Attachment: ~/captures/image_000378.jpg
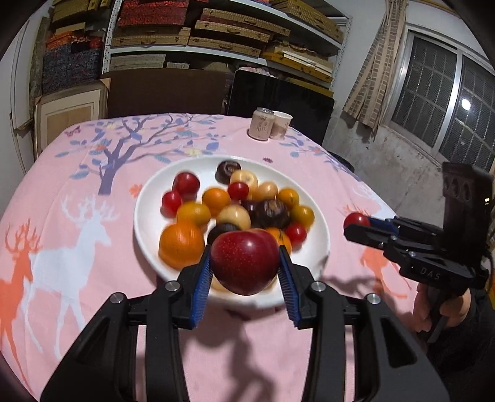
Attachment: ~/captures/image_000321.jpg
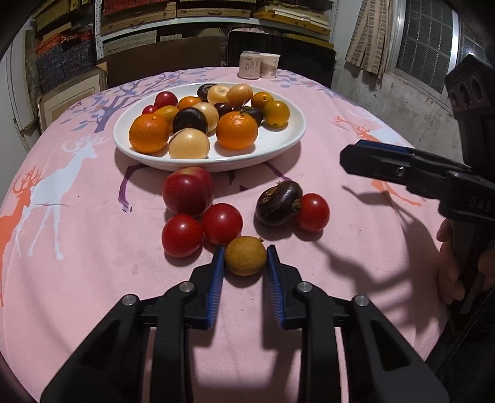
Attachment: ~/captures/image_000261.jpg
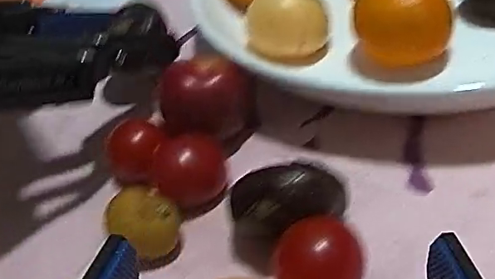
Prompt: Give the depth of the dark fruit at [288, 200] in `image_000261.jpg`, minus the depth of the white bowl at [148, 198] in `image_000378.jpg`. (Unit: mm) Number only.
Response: -63

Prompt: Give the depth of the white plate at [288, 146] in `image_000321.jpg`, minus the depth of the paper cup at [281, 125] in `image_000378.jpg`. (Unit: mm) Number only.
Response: -372

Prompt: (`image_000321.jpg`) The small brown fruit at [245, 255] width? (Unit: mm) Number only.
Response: 26

